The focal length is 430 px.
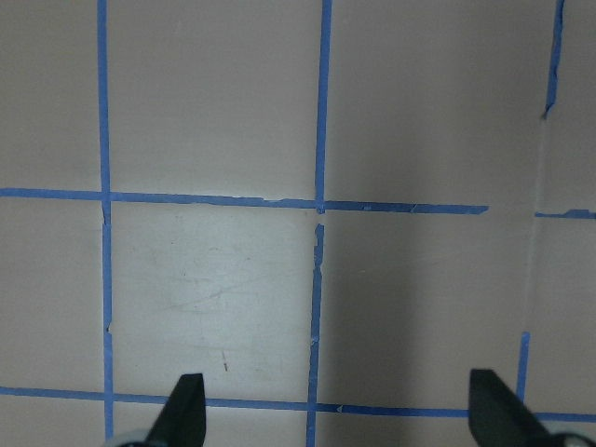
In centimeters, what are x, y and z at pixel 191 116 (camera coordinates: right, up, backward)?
(-11.9, 11.8, -46.9)

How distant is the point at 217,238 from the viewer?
19.09 inches

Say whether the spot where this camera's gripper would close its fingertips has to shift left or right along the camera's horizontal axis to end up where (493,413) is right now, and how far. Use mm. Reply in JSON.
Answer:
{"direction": "right", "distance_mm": 44}

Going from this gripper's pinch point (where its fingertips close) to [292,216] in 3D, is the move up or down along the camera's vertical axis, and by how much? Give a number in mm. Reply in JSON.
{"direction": "up", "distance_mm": 67}

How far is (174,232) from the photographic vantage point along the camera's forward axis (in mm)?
485

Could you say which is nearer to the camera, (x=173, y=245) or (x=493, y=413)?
(x=493, y=413)

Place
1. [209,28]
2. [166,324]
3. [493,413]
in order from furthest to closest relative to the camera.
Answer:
[166,324] > [209,28] > [493,413]

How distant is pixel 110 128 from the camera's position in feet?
1.551

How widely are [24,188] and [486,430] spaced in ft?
1.697

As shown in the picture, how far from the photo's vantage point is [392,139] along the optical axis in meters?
0.468

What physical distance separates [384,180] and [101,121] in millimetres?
315

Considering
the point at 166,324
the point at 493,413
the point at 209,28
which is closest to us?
the point at 493,413

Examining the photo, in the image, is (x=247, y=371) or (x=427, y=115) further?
(x=247, y=371)

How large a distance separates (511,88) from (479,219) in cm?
14.2

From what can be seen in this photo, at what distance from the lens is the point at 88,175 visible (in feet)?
1.572

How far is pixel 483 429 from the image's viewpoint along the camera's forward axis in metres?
0.134

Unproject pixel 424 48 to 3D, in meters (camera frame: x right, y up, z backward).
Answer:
(0.130, 0.186, -0.456)

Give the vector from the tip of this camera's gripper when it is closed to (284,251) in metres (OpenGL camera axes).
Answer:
(-0.030, 0.027, -0.325)

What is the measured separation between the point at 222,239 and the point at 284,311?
0.355 ft

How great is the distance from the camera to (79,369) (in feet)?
1.664

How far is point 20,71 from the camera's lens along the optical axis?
1.532ft

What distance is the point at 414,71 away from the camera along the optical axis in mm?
459

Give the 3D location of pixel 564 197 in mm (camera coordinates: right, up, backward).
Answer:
(289, 30, -472)

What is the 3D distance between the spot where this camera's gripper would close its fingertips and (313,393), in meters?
0.371

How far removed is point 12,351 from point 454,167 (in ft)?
1.807

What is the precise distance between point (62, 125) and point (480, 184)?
18.17 inches

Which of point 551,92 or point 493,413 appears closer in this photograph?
point 493,413
